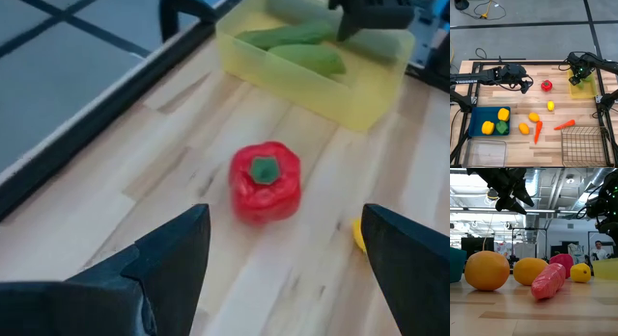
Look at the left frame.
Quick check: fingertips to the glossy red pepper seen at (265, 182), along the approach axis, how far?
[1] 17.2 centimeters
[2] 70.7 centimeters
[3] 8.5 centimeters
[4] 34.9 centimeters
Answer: 1
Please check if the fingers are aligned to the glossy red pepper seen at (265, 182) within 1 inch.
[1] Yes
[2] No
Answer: 2
